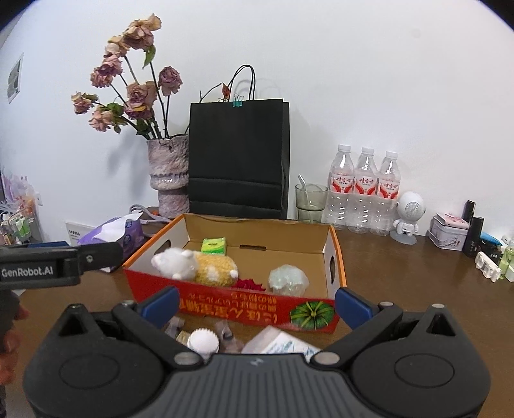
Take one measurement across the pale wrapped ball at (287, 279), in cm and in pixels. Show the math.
Real span: about 6.2 cm
Edges: (268, 278), (309, 282)
Span in pixels = sqrt((309 - 268)^2 + (282 - 278)^2) = 41 px
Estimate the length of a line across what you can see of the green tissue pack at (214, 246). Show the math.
Real span: about 5.3 cm
Edges: (201, 246), (226, 246)
Span in pixels = 226 - 201 = 25 px
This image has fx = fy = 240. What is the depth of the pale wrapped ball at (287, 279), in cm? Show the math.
Distance = focal length * real span / span in pixels = 240 * 6.2 / 41 = 36.3 cm
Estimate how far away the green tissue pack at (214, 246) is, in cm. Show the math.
Distance = focal length * real span / span in pixels = 240 * 5.3 / 25 = 50.9 cm
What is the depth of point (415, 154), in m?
0.516
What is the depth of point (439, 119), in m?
0.450
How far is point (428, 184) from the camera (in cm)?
53.6
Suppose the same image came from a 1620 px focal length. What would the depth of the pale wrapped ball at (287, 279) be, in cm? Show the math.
Distance = focal length * real span / span in pixels = 1620 * 6.2 / 41 = 245.0 cm
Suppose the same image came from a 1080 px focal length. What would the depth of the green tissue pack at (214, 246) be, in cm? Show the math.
Distance = focal length * real span / span in pixels = 1080 * 5.3 / 25 = 229.0 cm
